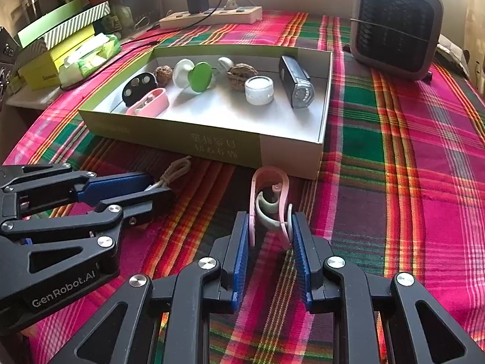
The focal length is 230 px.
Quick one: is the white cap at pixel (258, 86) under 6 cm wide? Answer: Yes
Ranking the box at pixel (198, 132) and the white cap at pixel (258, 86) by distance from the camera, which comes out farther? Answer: white cap
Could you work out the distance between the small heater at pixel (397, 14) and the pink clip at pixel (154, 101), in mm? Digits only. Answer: 286
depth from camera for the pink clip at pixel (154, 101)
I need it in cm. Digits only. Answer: 20.0
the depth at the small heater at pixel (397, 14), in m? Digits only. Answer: 0.198
